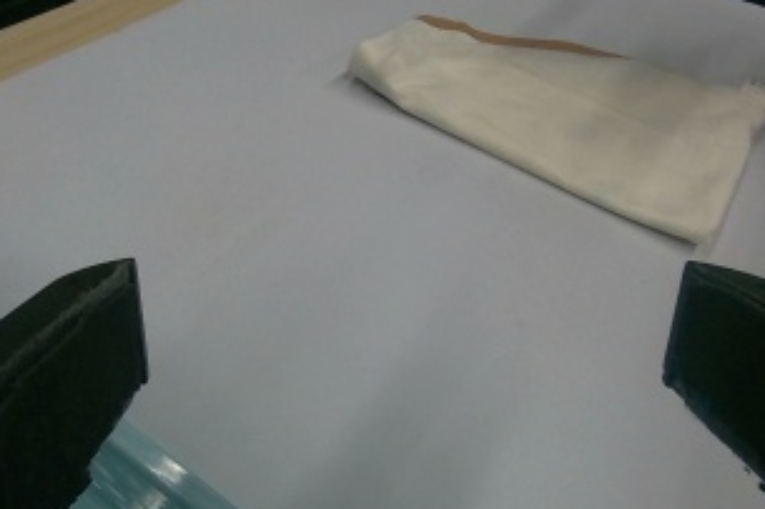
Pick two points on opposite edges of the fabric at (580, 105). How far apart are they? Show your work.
Physical size ≈ 22.6 cm
Endpoints: (392, 30), (741, 169)
Size in pixels = √((741 − 392)² + (169 − 30)²) = 376 px
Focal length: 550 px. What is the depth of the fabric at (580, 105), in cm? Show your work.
Distance = focal length × physical size ÷ size in pixels = 550 × 22.6 ÷ 376 = 33.1 cm
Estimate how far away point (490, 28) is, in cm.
42.2
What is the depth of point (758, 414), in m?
0.07
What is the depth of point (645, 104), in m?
0.35
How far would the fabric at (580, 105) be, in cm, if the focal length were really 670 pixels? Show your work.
Distance = focal length × physical size ÷ size in pixels = 670 × 22.6 ÷ 376 = 40.3 cm
